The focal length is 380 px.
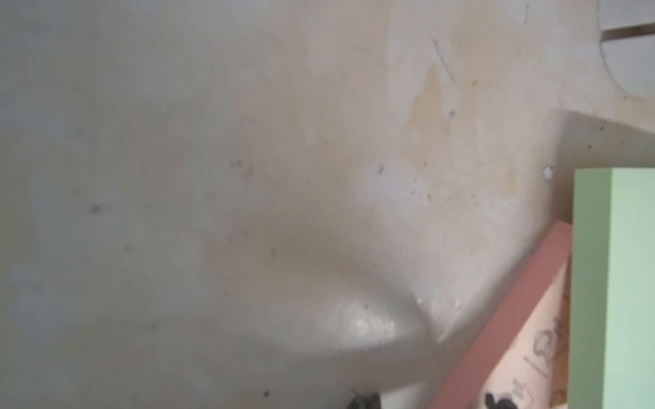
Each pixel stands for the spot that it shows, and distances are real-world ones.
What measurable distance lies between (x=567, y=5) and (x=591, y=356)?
0.283ft

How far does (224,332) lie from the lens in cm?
8.1

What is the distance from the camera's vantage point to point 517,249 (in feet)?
0.32

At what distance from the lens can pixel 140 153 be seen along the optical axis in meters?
0.07

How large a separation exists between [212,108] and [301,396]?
0.199 ft

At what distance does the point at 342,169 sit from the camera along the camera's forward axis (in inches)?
3.09

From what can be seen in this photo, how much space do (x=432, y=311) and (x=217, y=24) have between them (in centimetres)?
7.5

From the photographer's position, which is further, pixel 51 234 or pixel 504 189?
pixel 504 189

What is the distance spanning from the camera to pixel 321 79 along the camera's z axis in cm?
7.3

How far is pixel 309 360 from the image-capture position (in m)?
0.09

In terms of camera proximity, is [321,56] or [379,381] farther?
[379,381]

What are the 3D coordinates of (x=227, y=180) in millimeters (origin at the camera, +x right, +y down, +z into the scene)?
(-17, -4, 74)

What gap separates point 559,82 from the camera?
0.09m

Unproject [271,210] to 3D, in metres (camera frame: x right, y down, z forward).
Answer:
(-0.010, 0.001, 0.077)

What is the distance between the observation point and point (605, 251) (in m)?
0.08

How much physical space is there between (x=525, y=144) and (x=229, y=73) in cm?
7.0

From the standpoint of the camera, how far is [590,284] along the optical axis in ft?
0.29

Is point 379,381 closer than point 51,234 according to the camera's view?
No

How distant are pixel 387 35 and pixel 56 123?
0.181 feet

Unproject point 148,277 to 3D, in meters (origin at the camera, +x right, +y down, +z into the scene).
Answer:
(-0.029, 0.012, 0.075)
